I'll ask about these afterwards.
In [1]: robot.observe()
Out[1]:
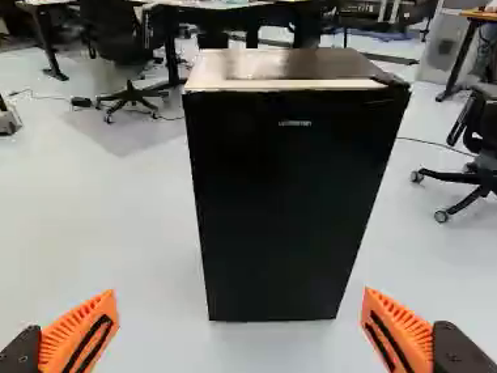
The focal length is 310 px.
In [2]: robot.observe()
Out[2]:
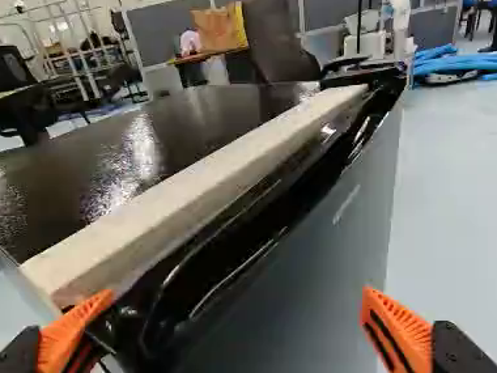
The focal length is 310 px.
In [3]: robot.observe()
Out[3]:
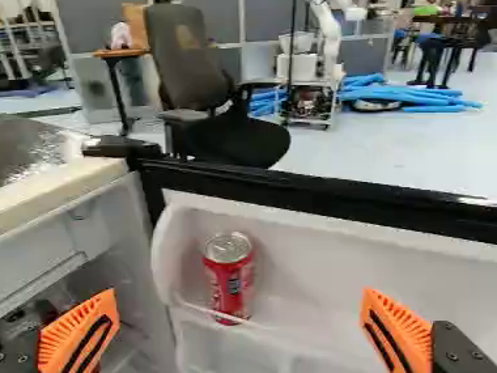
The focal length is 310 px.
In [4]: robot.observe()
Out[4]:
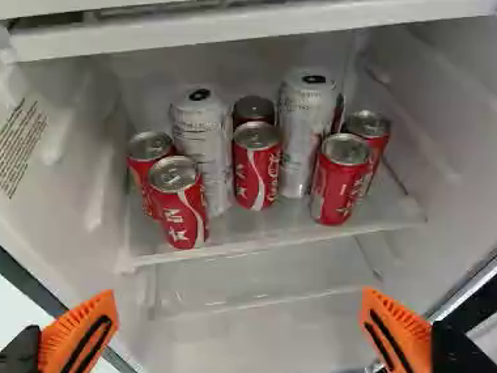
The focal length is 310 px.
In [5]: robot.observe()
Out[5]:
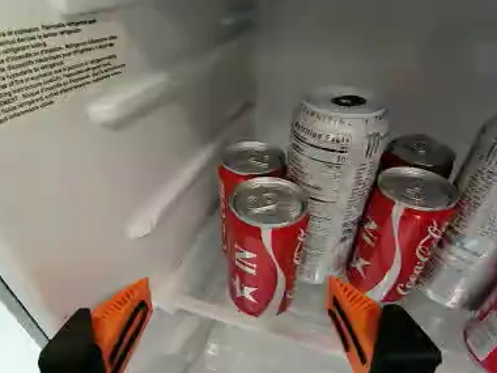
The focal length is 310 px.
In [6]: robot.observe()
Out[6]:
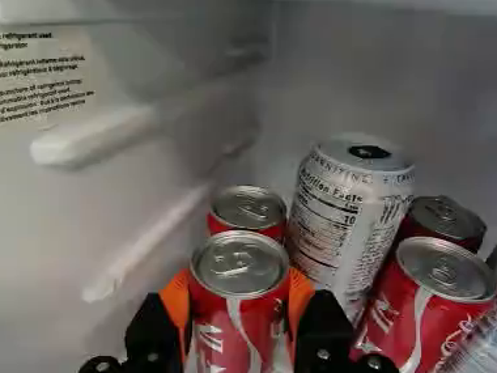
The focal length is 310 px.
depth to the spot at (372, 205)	0.16 metres
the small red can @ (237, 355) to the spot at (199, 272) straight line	0.05 metres
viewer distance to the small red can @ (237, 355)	0.14 metres
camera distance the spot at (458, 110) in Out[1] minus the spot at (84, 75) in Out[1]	-1.05 metres
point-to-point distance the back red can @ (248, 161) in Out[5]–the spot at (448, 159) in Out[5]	0.16 metres
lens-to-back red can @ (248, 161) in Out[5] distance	0.25 metres
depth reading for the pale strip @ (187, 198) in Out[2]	0.22 metres
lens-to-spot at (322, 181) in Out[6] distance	0.17 metres
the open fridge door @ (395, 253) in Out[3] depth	0.29 metres
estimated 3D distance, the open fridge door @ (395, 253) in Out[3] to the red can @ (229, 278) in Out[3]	0.17 metres
